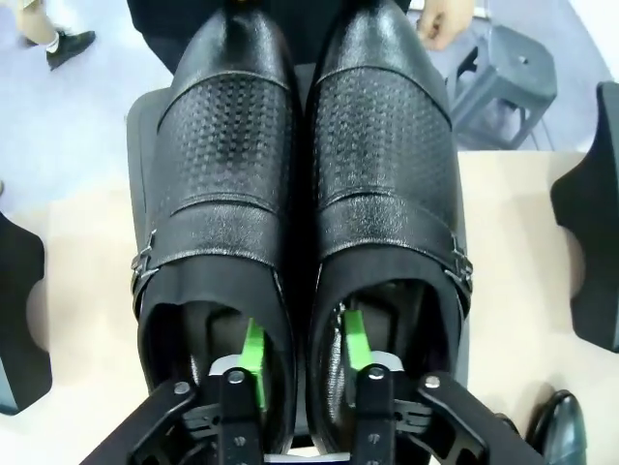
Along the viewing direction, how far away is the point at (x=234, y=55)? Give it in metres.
0.153 metres
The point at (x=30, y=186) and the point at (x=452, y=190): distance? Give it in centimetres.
153.4 centimetres
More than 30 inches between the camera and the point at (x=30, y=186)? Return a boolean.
True
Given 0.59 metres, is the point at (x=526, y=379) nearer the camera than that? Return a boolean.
True
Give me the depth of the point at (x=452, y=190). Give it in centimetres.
14.6 centimetres
